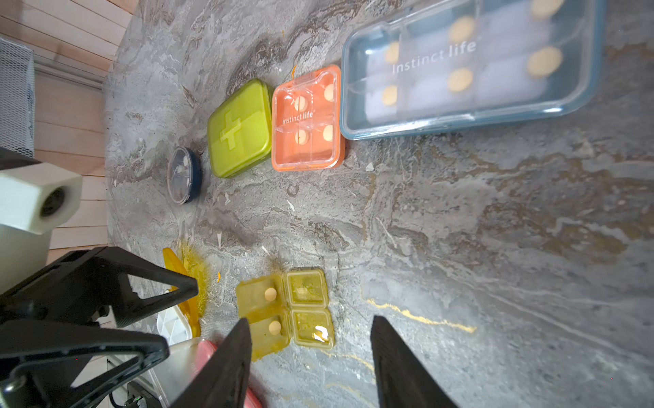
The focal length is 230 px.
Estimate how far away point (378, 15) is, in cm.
16.3
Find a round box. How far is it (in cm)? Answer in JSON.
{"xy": [184, 174], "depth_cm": 30.5}
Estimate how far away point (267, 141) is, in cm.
20.7
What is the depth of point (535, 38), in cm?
9.9
